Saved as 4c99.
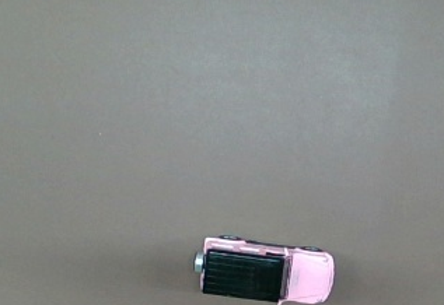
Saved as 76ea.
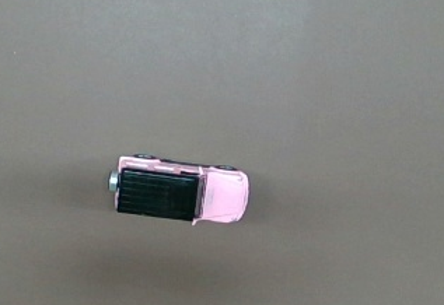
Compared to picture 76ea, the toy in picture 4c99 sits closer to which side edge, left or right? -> Right.
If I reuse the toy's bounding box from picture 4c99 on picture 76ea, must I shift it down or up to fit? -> Up.
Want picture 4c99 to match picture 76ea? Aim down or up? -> Down.
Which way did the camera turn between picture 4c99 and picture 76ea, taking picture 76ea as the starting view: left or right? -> Left.
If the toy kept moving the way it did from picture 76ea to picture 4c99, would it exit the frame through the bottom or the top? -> The bottom.
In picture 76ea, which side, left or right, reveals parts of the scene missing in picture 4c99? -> Right.
